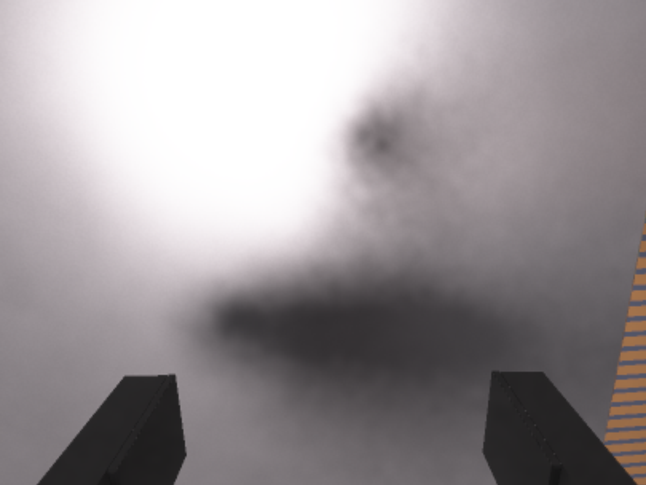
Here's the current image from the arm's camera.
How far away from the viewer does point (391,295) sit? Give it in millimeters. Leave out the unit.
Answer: 169
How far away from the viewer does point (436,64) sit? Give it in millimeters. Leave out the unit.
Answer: 149
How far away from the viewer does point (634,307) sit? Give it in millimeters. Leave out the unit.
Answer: 1046
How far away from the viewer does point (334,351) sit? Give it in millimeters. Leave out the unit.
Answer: 175
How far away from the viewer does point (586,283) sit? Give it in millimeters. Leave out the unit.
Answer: 170
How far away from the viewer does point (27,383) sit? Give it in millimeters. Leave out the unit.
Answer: 175
